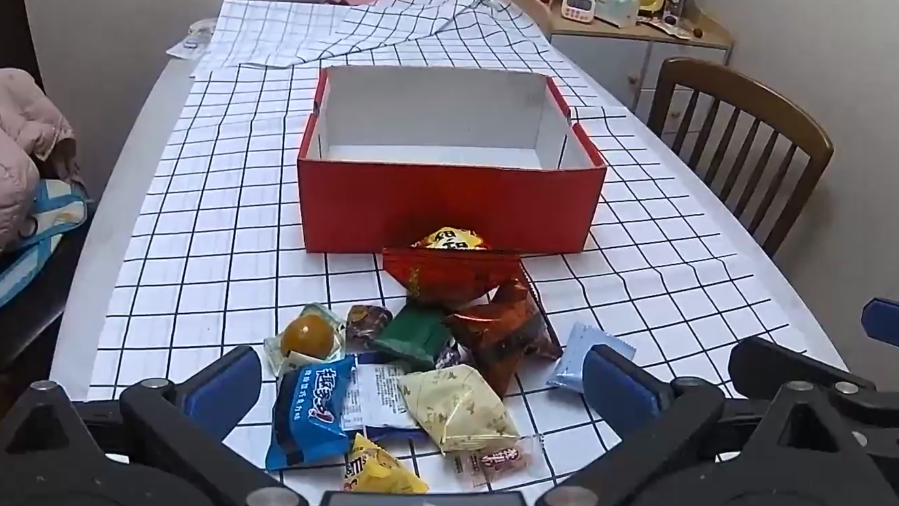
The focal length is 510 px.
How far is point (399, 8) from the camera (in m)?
1.068
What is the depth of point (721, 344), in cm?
42.9
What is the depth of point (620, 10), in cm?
108.7
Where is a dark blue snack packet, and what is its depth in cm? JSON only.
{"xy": [305, 434], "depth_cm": 31.0}
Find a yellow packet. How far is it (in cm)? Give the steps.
Location: (452, 403)
Edge pixels: (428, 433), (489, 386)
Size in the image = √((489 − 428)² + (433 − 386)²) = 77 px
True size ≈ 5.4 cm
Distance from the camera = focal length × true size / size in the image = 510 × 5.4 / 77 = 35.8 cm
